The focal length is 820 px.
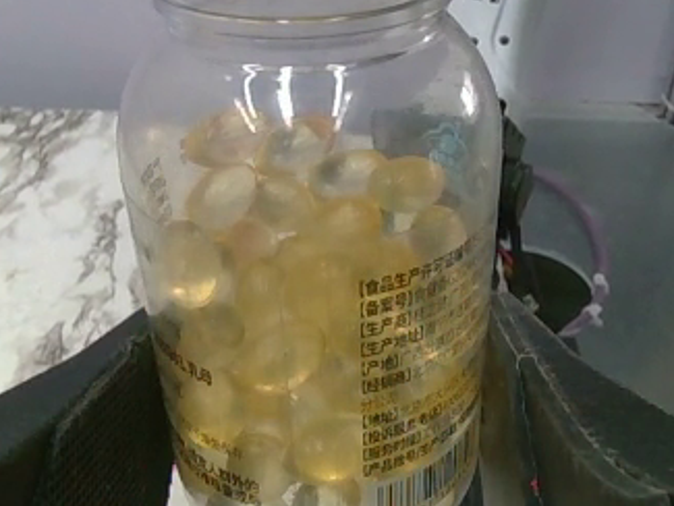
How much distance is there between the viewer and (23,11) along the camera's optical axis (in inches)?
30.12

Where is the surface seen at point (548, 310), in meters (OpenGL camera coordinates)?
(0.146, -0.039, -0.557)

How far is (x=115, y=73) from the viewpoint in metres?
0.799

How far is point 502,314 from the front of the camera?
12.9 cm

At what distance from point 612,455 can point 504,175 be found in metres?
0.416

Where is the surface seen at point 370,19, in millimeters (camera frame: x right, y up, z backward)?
(4, 26, -89)

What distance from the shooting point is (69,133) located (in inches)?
29.18

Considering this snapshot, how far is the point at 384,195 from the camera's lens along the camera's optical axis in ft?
0.317

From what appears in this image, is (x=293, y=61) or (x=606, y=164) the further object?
(x=606, y=164)

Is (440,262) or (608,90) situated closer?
(440,262)

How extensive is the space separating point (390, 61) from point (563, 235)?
557mm

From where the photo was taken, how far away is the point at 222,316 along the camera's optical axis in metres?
0.103

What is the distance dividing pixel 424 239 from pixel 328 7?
0.100ft

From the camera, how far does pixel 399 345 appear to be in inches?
4.17

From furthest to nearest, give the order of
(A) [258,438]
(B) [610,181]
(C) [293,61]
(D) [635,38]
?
(D) [635,38]
(B) [610,181]
(A) [258,438]
(C) [293,61]

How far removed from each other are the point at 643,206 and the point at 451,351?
593 millimetres

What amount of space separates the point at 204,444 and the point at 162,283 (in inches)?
0.98

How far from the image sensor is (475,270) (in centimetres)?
11.2

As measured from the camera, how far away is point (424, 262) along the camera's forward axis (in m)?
0.102

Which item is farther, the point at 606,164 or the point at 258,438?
the point at 606,164

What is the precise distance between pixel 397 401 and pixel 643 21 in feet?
2.427

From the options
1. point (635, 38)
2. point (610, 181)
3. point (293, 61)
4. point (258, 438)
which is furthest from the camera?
point (635, 38)

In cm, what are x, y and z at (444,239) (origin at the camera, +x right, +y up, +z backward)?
(1.4, 0.2, -10.3)
